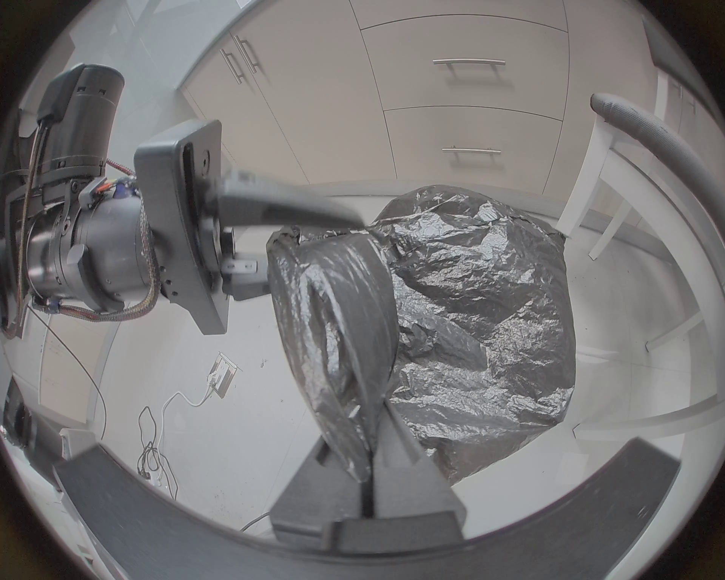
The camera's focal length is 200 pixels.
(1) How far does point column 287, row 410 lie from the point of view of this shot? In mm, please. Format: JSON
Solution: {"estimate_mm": 423}
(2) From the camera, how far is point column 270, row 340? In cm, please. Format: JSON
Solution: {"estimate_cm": 54.0}
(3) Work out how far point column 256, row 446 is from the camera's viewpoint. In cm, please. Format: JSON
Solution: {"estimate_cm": 38.8}
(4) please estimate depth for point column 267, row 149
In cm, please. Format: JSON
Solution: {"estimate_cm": 62.7}
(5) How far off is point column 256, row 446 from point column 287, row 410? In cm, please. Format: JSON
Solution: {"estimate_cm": 14.9}
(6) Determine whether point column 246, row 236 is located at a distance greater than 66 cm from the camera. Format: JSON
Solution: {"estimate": true}
